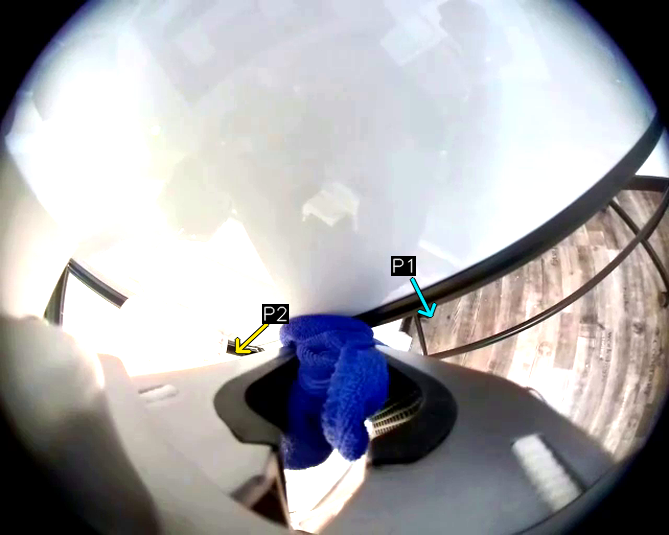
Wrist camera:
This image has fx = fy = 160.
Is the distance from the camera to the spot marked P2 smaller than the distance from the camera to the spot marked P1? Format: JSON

{"answer": true}

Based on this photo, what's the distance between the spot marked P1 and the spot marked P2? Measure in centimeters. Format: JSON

{"answer_cm": 94}

